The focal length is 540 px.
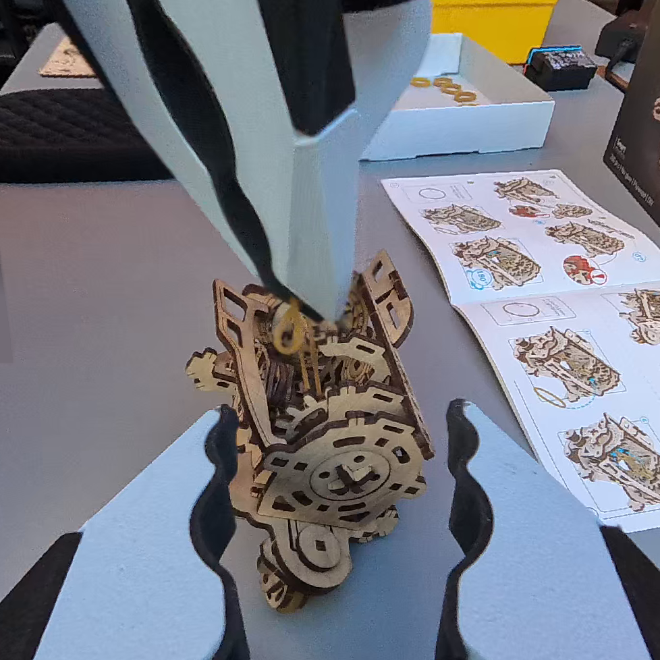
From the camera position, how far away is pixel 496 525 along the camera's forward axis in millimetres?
86

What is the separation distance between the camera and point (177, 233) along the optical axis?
1.189 feet

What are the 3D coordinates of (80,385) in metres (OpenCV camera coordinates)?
(-0.114, 0.028, 0.253)

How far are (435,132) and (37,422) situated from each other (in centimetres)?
35.0

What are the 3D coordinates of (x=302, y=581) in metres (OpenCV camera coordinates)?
(-0.008, 0.077, 0.153)

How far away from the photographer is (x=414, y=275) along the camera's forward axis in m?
0.33

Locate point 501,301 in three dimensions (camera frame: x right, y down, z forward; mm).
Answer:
(94, -12, 306)

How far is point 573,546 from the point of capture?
8.0cm

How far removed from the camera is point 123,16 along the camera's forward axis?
118 mm

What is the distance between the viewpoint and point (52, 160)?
1.328ft

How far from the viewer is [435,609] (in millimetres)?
168

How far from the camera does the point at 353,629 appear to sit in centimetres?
16.3

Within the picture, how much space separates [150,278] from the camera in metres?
0.32
